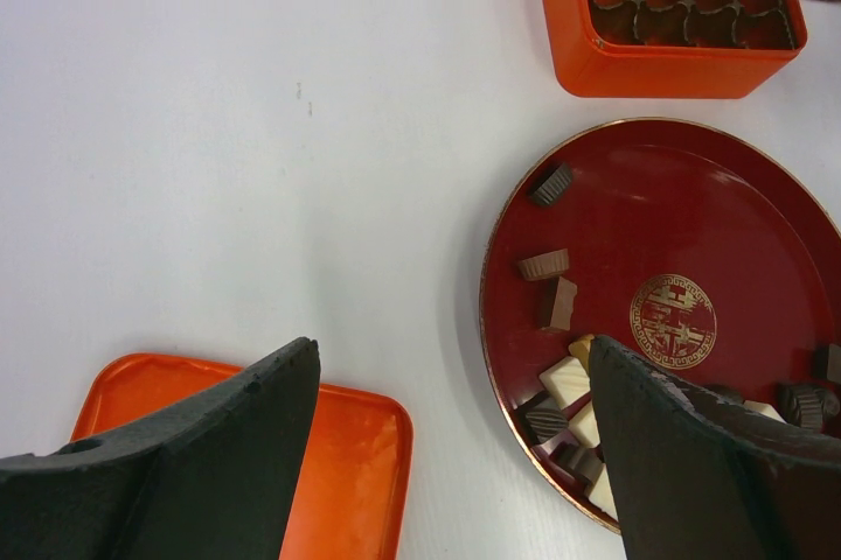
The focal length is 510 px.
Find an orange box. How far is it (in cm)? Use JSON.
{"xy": [604, 69], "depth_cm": 37.0}
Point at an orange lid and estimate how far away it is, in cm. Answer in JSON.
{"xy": [346, 516], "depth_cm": 29.7}
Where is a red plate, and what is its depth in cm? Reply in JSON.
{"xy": [682, 218], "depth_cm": 38.8}
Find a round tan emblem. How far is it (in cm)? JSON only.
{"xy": [672, 314], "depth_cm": 36.7}
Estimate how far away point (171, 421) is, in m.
0.09
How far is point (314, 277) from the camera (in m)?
0.33
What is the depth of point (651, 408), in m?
0.10
